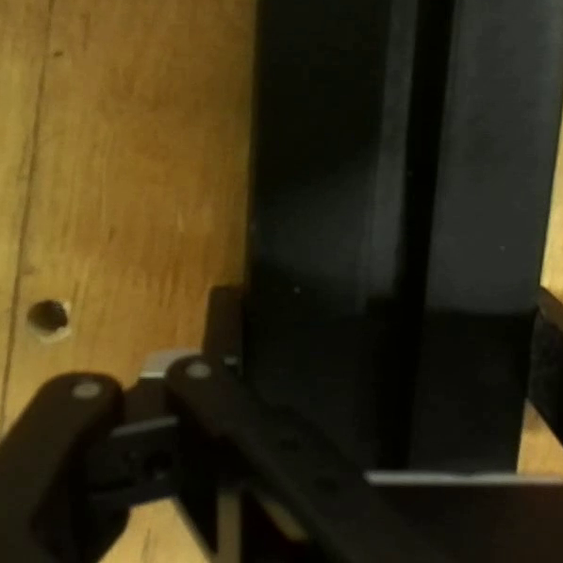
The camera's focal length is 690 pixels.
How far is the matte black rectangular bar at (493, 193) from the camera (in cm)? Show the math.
Actual span ≈ 2.4 cm
Opposite edges: (433, 189), (549, 198)
Span in the image = √((549 - 433)² + (198 - 189)²) = 116 px
Distance from the camera = focal length · actual span / span in the image = 690 · 2.4 / 116 = 14.3 cm
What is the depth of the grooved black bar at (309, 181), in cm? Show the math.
Actual span ≈ 2.5 cm
Opposite edges: (254, 179), (374, 184)
Span in the image = √((374 - 254)² + (184 - 179)²) = 120 px
Distance from the camera = focal length · actual span / span in the image = 690 · 2.5 / 120 = 14.4 cm
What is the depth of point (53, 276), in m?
0.16
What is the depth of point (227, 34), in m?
0.16
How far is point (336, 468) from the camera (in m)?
0.09
